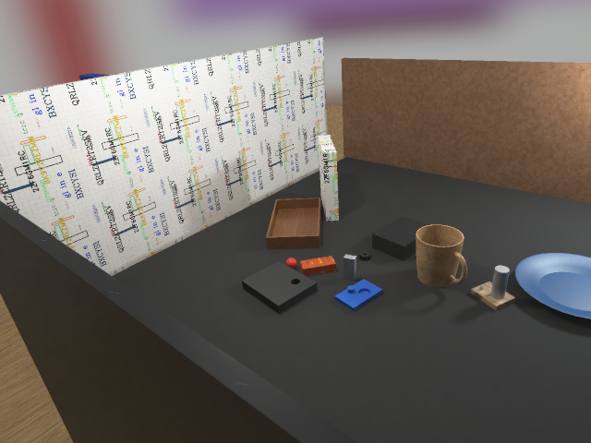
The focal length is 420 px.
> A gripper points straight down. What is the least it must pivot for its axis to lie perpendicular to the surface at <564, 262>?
24 degrees
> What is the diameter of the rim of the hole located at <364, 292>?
26mm
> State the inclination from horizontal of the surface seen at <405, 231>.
0 degrees
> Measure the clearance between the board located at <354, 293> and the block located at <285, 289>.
50mm
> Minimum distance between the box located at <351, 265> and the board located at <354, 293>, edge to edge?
16mm
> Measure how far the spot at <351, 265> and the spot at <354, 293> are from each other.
68mm
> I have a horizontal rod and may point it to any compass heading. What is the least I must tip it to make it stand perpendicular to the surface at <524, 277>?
66 degrees
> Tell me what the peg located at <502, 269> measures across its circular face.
26mm
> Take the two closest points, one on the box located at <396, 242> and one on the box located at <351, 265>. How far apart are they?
126mm
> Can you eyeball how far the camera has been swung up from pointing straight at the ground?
63 degrees
